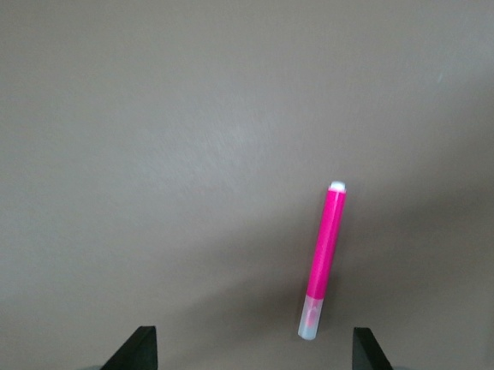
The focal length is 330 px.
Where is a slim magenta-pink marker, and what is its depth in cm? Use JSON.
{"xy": [334, 205], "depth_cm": 27.0}
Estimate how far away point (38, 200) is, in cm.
26.7
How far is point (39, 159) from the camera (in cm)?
26.4
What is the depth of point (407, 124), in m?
0.277
